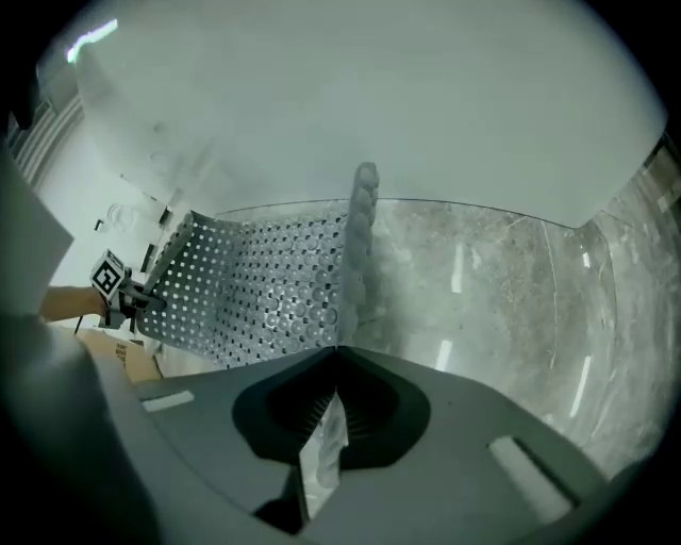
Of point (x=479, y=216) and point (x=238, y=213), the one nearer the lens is point (x=479, y=216).
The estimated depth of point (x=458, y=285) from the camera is 17 cm.
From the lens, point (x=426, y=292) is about 18 cm away.
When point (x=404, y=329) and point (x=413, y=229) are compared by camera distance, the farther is point (x=413, y=229).
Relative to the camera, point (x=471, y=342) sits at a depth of 14 cm.
